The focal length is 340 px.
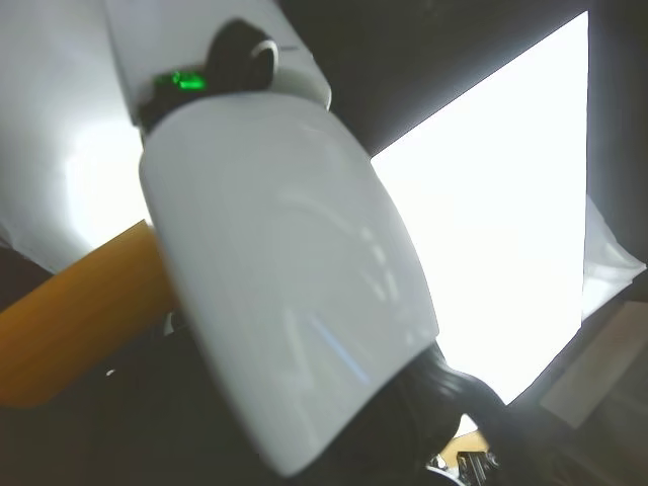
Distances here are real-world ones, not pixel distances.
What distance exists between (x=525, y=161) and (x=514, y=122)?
59 mm

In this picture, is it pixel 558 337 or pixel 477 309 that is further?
pixel 558 337

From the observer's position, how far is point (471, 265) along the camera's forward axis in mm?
431

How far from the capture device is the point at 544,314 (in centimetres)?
56.1

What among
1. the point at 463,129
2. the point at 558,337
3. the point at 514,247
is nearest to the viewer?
the point at 463,129

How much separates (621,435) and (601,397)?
0.17 meters

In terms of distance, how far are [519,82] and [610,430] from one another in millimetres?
1896

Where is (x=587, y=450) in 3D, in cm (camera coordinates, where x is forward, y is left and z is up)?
(154.9, -119.6, -84.4)

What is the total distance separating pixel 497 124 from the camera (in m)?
0.34

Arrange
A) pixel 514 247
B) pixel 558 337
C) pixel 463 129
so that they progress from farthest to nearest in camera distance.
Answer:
pixel 558 337, pixel 514 247, pixel 463 129

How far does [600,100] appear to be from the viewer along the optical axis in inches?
15.43

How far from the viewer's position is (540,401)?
1.65 metres

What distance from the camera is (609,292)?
59.6 centimetres

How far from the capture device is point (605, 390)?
159.4 centimetres

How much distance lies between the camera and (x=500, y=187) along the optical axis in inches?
15.45

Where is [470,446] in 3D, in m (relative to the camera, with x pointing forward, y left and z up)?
(0.314, -0.127, -0.165)

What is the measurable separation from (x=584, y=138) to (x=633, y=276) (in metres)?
0.32

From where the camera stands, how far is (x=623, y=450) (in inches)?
59.16

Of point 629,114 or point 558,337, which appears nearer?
point 629,114

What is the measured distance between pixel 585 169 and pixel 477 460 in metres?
0.41

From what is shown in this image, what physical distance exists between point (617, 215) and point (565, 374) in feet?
4.83

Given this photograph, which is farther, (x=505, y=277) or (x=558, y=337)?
(x=558, y=337)

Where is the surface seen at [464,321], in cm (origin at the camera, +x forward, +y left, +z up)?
(47.2, -17.9, -6.8)
